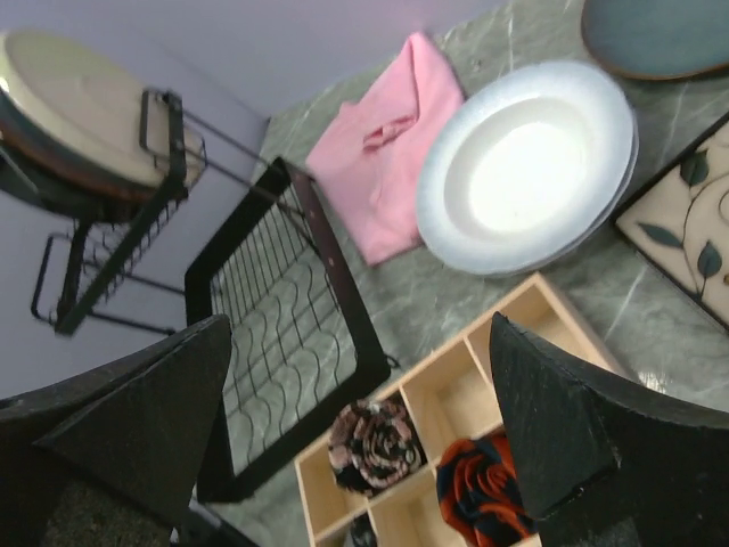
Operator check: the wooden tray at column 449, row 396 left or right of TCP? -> Right.
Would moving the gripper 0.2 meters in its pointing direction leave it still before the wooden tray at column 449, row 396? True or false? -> False.
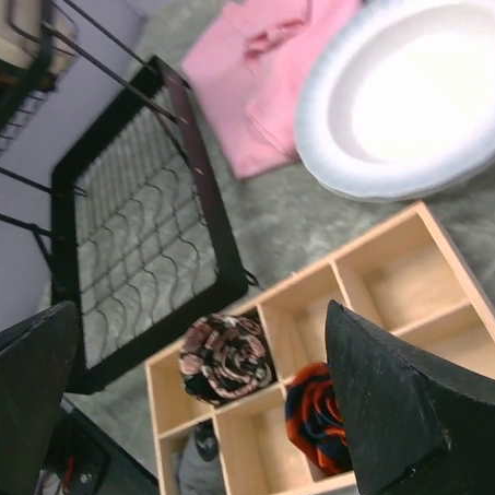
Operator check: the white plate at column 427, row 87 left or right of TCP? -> Right.
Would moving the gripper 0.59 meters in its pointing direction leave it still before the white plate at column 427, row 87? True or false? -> False.
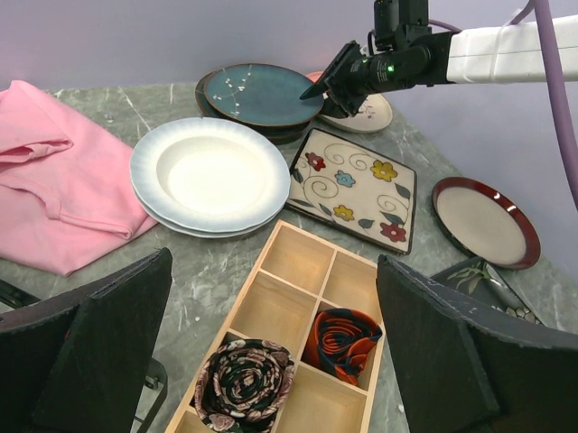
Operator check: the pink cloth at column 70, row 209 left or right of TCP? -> Left.
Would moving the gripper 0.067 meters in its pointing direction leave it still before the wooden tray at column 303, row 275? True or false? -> True.
